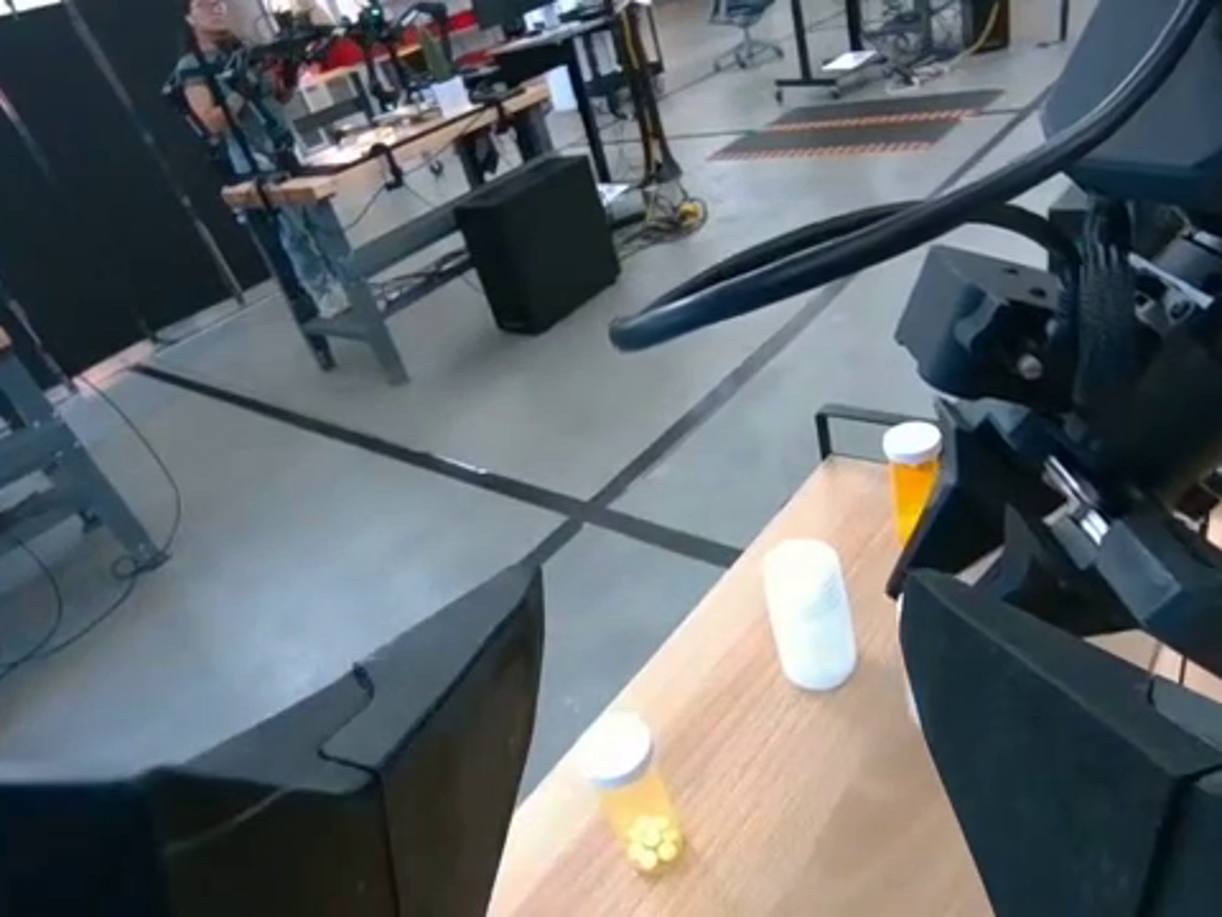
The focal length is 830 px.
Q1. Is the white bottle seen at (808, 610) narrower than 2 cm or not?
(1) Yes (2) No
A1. (2) No

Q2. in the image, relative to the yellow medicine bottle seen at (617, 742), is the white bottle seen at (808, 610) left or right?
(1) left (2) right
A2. (2) right

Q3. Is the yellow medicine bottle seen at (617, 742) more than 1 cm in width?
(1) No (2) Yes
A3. (2) Yes

